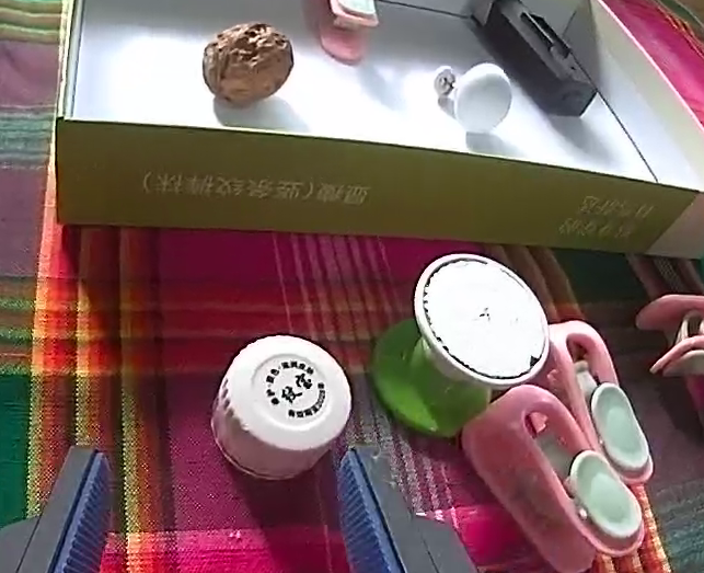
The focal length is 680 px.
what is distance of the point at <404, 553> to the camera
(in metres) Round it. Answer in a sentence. Seen from the camera, the point at <404, 553> lies at a depth of 0.09m.
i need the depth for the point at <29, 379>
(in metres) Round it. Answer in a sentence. Along the camera's viewing axis, the point at <29, 379> is 0.14m out.
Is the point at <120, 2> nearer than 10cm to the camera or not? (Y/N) N
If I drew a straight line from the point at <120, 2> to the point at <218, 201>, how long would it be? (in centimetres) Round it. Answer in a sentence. distance from the point at <120, 2> to the point at <218, 201> is roughly 12cm
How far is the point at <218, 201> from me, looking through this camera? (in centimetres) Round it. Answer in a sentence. In camera coordinates, the point at <218, 201> has a depth of 17cm.
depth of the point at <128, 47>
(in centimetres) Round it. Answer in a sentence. The camera is separated from the point at <128, 47> by 22cm.
